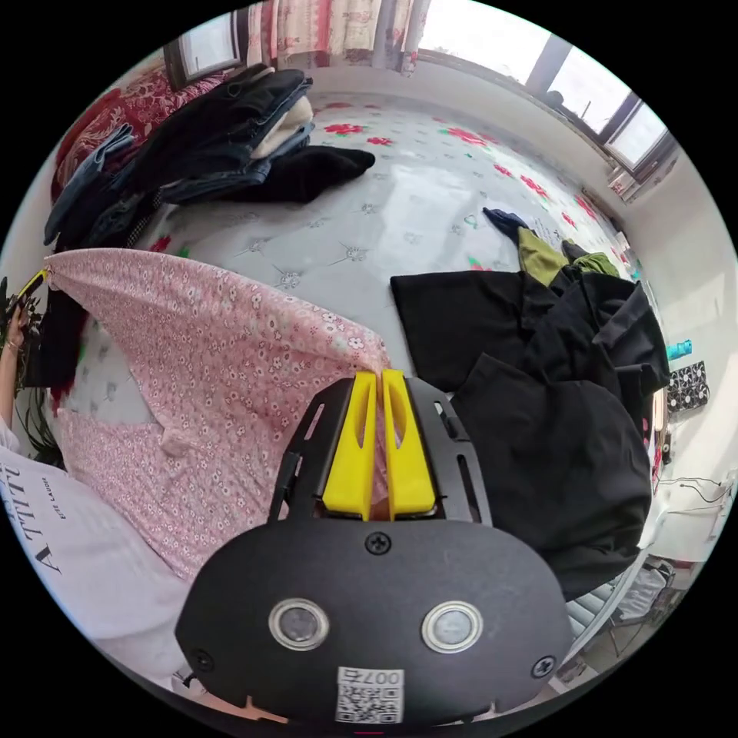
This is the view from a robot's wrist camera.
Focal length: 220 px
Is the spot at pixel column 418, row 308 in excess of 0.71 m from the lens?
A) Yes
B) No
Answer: B
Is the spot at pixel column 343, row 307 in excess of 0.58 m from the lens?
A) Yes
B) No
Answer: B
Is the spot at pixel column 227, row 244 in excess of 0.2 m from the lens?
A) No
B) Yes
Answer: B
